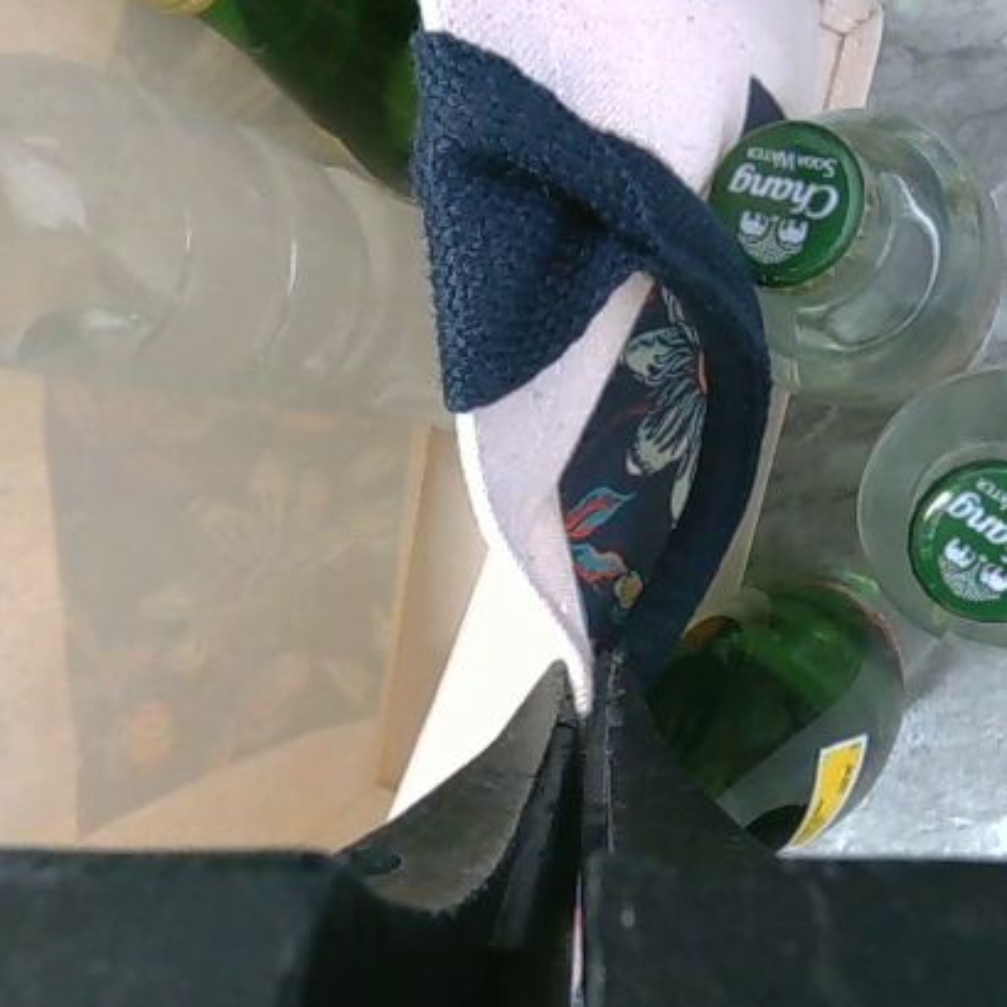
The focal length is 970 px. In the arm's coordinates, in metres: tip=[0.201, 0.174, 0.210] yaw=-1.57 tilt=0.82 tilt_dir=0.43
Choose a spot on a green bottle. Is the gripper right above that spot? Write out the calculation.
Green bottle: pixel (779, 700)
Spot straight below the gripper: (855, 540)
Error right in the picture ≈ 0.003 m
Error up in the picture ≈ -0.028 m
Picture right, in the arm's axes = (cos(yaw), sin(yaw)) = (cos(-1.57), sin(-1.57)) = (0.001, -1.000)
Picture up, in the arm's axes = (-sin(yaw), cos(yaw)) = (1.000, 0.001)
Move = error right * picture right + error up * picture up = 0.003 * (0.001, -1.000) + (-0.028) * (1.000, 0.001) = (-0.028, -0.003) m
Target = tip + move = (0.201, 0.174) + (-0.028, -0.003) = (0.173, 0.171) m
Length of the move = sqrt((-0.028)^2 + (-0.003)^2) = 0.028 m
Lined up (within 0.02 m)? 0.028 >= 0.02, so no
